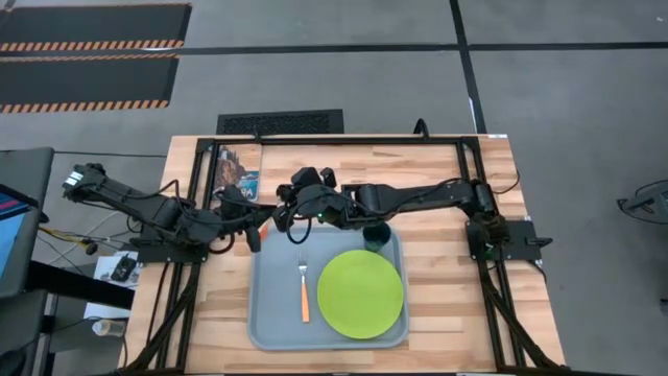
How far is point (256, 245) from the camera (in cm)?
71.5
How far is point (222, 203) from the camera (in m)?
0.735
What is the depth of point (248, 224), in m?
0.746
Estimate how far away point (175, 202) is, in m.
0.697
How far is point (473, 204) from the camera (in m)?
0.652
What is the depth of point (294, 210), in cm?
71.4
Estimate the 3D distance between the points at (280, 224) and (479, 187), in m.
0.426
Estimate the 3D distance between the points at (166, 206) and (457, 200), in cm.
58.9
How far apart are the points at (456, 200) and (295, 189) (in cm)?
31.2
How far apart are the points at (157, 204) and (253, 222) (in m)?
0.201
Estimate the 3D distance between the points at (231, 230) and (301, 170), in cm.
21.3
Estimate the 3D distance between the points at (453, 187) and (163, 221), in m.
0.587
